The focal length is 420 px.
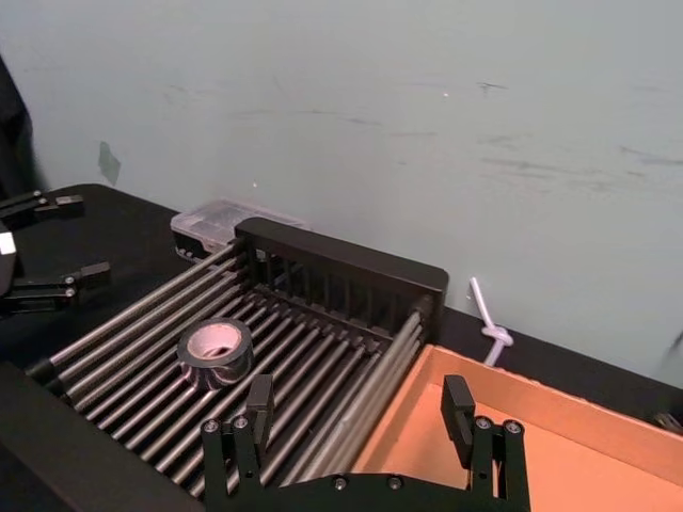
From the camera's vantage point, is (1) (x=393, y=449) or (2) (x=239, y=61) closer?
(1) (x=393, y=449)

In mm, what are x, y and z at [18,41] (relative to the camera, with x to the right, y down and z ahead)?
(-560, -381, 719)

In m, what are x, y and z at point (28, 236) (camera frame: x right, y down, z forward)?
(-0.454, -0.037, 0.598)

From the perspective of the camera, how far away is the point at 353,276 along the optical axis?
36.4 centimetres

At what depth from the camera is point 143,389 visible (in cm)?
33.2

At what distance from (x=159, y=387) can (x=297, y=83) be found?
32.0cm

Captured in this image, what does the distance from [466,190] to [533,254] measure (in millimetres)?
83

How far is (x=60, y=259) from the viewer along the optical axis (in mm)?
537

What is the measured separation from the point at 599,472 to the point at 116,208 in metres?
0.70

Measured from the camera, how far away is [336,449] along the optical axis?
0.749ft

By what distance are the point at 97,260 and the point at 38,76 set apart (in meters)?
0.43

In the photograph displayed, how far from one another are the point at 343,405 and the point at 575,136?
0.884 feet

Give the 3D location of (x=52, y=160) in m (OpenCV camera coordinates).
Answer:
(-0.587, -0.205, 0.839)

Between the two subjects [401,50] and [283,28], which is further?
[283,28]

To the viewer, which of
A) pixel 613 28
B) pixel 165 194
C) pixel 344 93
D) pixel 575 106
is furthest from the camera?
pixel 165 194

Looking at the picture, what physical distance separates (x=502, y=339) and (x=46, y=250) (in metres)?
0.58

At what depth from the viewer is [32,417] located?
0.23m

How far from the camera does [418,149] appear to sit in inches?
15.45

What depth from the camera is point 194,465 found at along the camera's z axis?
28.0 centimetres

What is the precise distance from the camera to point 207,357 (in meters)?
0.33

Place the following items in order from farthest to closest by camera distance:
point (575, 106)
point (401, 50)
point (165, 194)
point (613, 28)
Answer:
point (165, 194) → point (401, 50) → point (575, 106) → point (613, 28)

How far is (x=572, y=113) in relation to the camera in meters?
0.31

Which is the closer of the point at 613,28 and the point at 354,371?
the point at 613,28
